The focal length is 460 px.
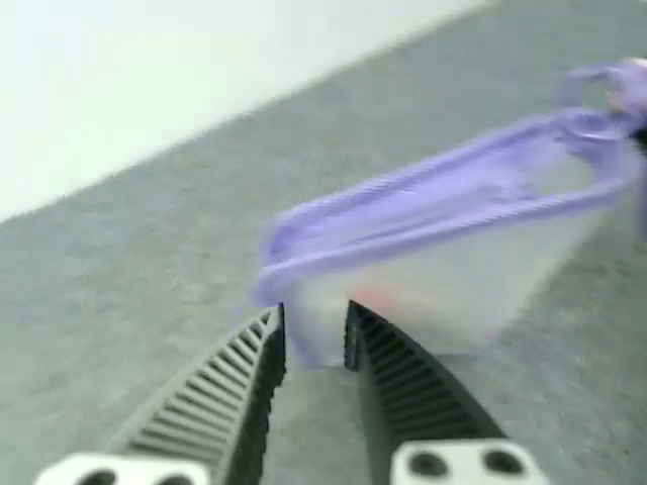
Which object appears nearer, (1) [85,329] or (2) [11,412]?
(2) [11,412]

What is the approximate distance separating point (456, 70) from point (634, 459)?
43.5cm

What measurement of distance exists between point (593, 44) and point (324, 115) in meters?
0.335

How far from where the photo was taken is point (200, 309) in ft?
1.229

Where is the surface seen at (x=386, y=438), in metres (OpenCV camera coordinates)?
(0.012, 0.035, 0.082)

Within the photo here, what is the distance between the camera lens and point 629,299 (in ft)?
1.087

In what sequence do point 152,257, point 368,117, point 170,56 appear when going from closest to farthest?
point 152,257
point 170,56
point 368,117

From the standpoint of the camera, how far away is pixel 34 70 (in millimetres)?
414

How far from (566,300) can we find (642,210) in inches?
4.71

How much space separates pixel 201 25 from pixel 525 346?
0.420 meters

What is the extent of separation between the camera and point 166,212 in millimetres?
455

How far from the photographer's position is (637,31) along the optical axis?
553mm

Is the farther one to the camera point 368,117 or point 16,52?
point 368,117

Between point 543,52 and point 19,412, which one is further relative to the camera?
point 543,52

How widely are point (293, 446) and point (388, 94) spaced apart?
0.398 meters

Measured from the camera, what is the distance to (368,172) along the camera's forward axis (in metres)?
0.453

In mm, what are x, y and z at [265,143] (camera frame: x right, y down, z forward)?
(-62, -109, 505)

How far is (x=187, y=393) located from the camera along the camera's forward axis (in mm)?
94

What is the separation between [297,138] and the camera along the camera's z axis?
503 mm

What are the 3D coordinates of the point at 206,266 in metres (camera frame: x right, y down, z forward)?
(-0.102, 0.021, 0.404)

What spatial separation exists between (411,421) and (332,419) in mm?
233

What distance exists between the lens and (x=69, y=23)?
0.407 meters

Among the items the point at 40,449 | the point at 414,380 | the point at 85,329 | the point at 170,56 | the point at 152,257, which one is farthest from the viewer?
the point at 170,56
